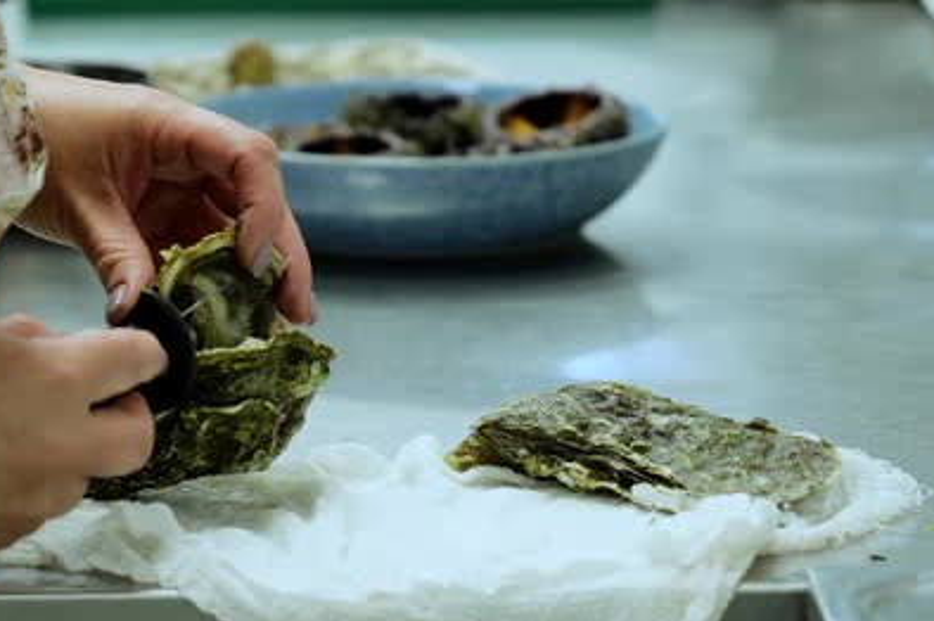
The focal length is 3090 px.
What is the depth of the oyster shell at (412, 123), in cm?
141.5
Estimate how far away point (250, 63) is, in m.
1.811
